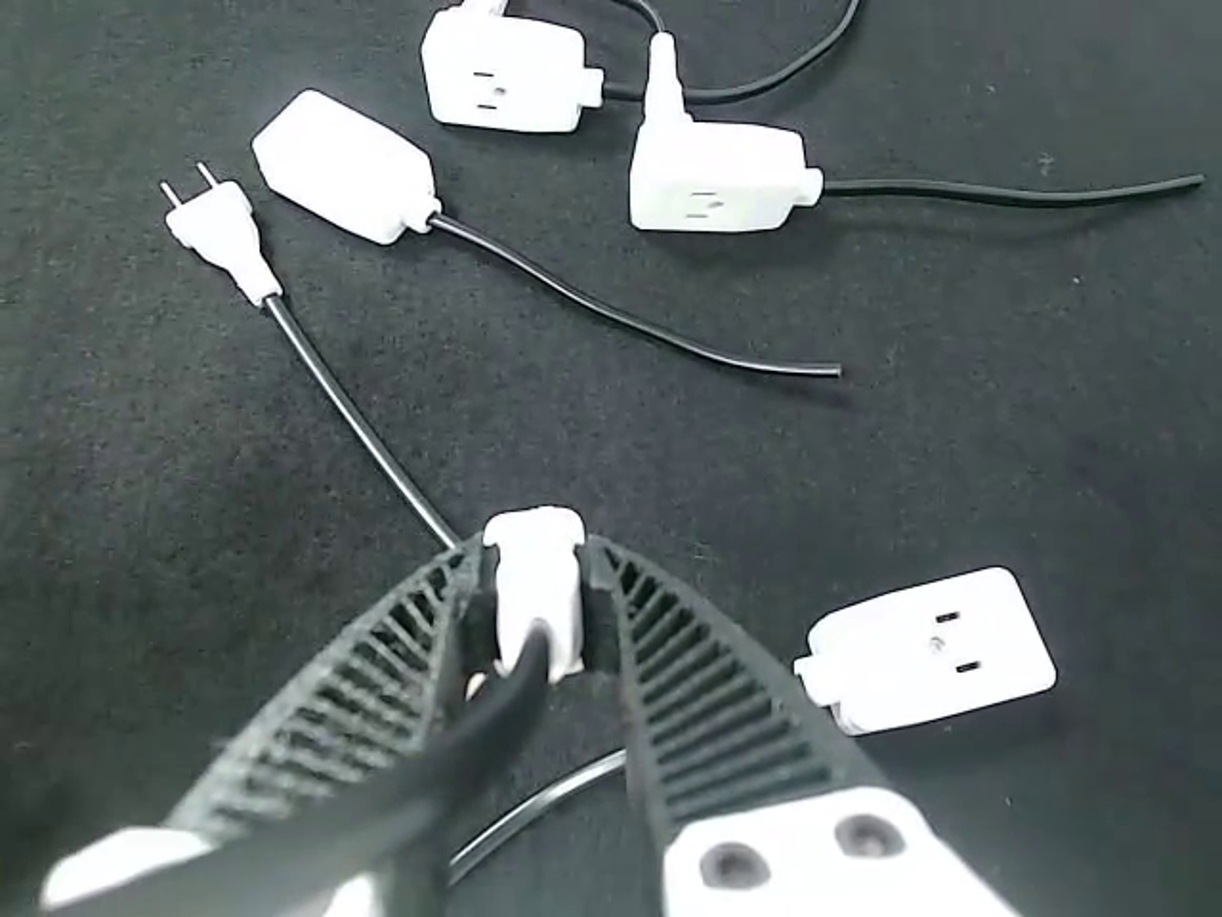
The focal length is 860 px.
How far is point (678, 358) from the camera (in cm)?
25.7
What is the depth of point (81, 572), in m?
0.23
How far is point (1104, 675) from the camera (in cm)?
21.8
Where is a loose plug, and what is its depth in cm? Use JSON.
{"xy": [216, 218], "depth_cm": 26.7}
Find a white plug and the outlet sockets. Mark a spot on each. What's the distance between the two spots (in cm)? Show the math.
White plug: pixel (531, 583), depth ≈ 12.2 cm
Outlet sockets: pixel (506, 73), depth ≈ 27.1 cm
Difference across the image ≈ 14.1 cm
Depth difference = 27.1 − 12.2 = 14.9 cm
Distance = √(difference across the image² + depth difference²) = √(14.1² + 14.9²) = 20.5 cm
